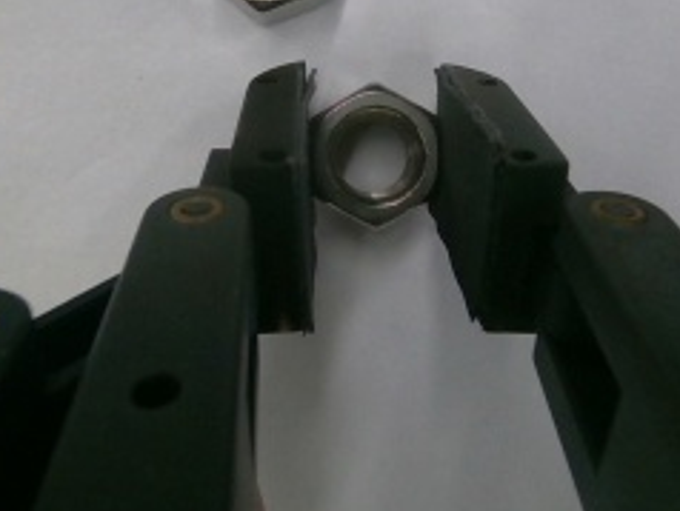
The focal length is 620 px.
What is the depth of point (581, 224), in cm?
7.6
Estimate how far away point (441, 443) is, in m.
0.113
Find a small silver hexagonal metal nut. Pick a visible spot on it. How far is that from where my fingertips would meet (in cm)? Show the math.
Where the fingertips would meet: pixel (364, 150), depth ≈ 10.8 cm
Small silver hexagonal metal nut: pixel (372, 109), depth ≈ 9.8 cm
Ahead = object depth - fingertip depth = 9.8 - 10.8 = -1.0 cm
Right of the fingertips ≈ 0.1 cm
Down from the fingertips ≈ -0.6 cm
Total distance = √(ahead² + right² + down²) = √((-1.0)² + 0.1² + (-0.6)²) = 1.2 cm
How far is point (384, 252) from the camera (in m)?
0.111
